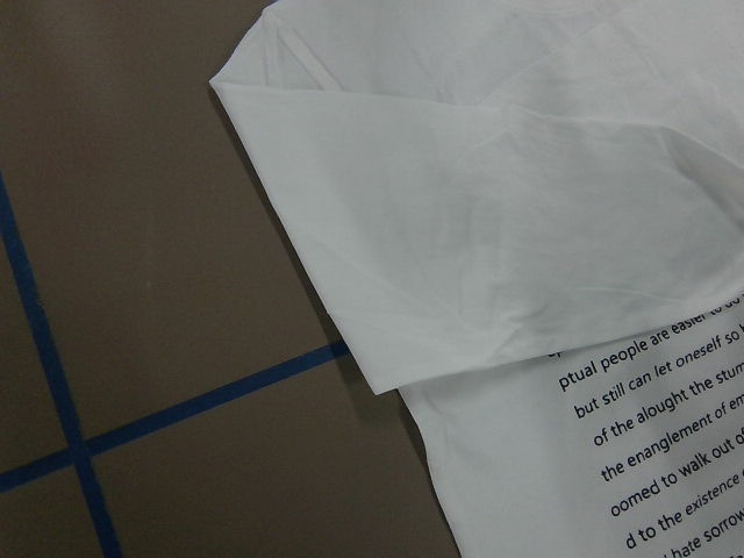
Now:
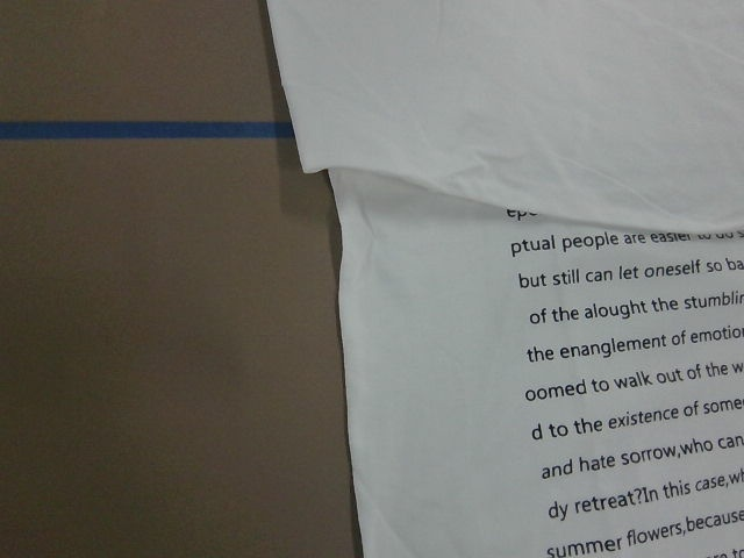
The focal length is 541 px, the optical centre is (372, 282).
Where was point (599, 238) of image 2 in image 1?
[630, 349]
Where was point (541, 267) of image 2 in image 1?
[590, 393]
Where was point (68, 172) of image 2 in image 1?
[173, 462]
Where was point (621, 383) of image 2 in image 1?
[685, 470]
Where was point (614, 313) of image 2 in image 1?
[661, 409]
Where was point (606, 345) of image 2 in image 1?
[663, 441]
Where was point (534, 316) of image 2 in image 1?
[597, 439]
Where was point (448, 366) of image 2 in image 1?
[541, 512]
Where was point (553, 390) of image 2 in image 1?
[632, 498]
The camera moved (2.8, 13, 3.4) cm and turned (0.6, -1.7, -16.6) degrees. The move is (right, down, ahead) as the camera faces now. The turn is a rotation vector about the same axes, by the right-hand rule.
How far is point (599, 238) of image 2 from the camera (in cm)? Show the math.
In image 1: (630, 349)
Lens distortion: small
Without the rotation = (630, 349) rotated by (-0.6, 1.7, 16.6) degrees = (619, 430)
Disparity in y = 430 - 238 = 192 px
Pixels from centre = 430 - 282 = 148 px
Depth = (focal length × move down - pixels from centre × move ahead) / disparity = (541 × 13 - 148 × 3.4) / 192 = (7033 - 503.2) / 192 = 6529.8 / 192 = 34.0 cm
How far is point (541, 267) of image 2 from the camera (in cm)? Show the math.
In image 1: (590, 393)
Lens distortion: small
Without the rotation = (590, 393) rotated by (-0.6, 1.7, 16.6) degrees = (567, 461)
Disparity in y = 461 - 267 = 194 px
Pixels from centre = 461 - 282 = 179 px
Depth = (focal length × move down - pixels from centre × move ahead) / disparity = (541 × 13 - 179 × 3.4) / 194 = (7033 - 608.6) / 194 = 6424.4 / 194 = 33.1 cm
